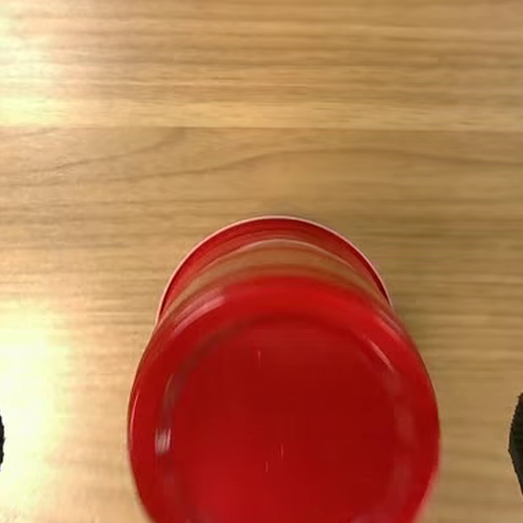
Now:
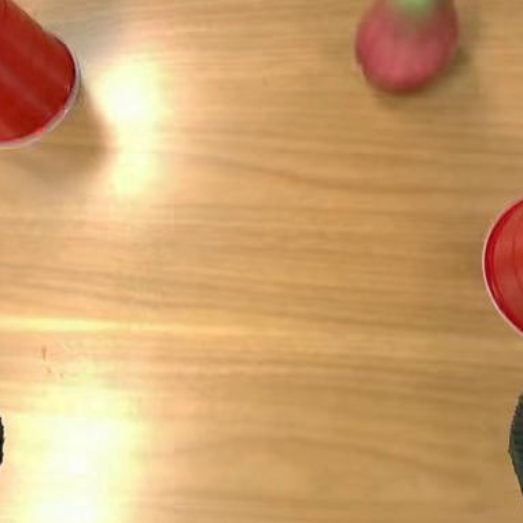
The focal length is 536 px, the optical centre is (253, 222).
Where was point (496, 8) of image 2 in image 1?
[438, 234]
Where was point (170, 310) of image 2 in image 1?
out of view
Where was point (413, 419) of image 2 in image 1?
out of view
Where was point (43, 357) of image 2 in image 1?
out of view
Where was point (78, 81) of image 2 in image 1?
out of view
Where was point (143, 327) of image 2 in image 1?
out of view
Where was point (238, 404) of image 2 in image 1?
out of view
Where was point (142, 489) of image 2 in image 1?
out of view
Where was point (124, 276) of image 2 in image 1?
out of view
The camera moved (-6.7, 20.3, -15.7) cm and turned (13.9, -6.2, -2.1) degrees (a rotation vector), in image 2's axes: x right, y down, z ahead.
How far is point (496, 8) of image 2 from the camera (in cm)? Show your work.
Same point in image 1: (438, 234)
Lens distortion: small
With the camera's turn undone = (438, 234) rotated by (-13.9, 6.2, 2.1) degrees = (512, 380)
Disparity in y = 380 - 8 = 372 px
Pixels from centre = 380 - 222 = 158 px
Depth = (focal length × move down - pixels from centre × move ahead) / disparity = (536 × 20.3 - 158 × (-15.7)) / 372 = (10880.8 - (-2480.6)) / 372 = 13361.4 / 372 = 35.9 cm
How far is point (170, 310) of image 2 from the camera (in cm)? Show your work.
Same point in image 1: out of view, so can't triangulate
Depth by eye ≈ 32.7 cm
